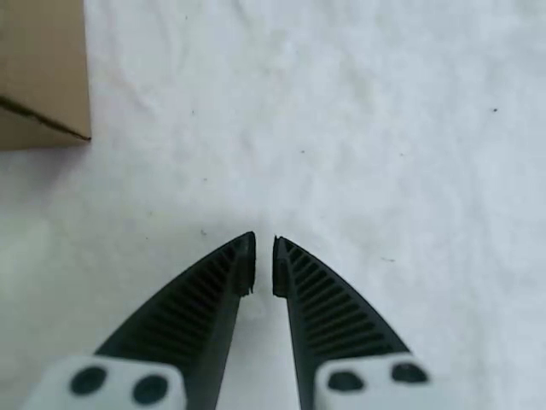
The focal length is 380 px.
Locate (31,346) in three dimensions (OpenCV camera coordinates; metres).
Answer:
(-0.098, 0.056, 0.152)

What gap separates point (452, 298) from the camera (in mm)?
153

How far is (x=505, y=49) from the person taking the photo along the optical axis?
0.540 feet

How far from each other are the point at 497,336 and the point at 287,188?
10.1cm

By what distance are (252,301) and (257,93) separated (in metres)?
0.086

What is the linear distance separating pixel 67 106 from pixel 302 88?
0.091 m

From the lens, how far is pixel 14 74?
110 mm

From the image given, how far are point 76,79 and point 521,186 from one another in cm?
18.4

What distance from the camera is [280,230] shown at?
0.514ft

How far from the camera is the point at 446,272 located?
0.154m

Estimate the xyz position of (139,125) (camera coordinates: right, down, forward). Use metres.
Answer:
(-0.059, -0.034, 0.163)

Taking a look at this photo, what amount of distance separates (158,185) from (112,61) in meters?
0.058

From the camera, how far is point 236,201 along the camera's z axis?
0.158 m

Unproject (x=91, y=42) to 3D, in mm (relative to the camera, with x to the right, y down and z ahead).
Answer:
(-82, -70, 167)

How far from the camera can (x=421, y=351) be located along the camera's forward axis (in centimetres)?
15.1

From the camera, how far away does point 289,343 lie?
152 millimetres

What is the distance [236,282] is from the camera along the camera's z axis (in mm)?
119

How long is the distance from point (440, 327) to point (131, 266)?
0.125 m
